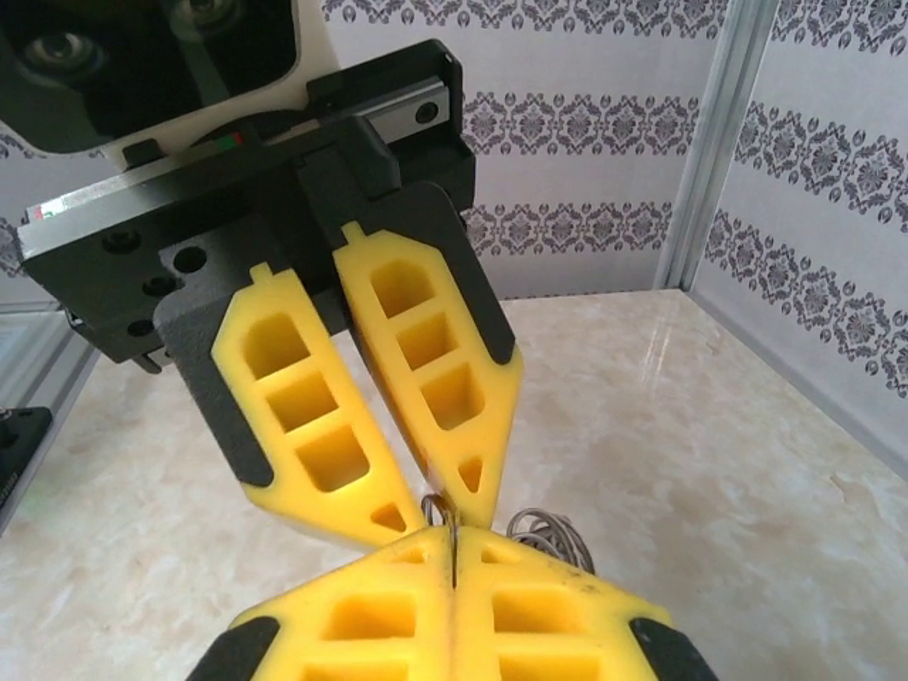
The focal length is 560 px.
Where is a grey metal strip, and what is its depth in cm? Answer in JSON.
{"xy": [748, 24], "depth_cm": 63.6}
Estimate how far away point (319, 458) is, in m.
0.105
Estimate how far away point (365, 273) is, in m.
0.107
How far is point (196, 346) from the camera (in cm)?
10.0
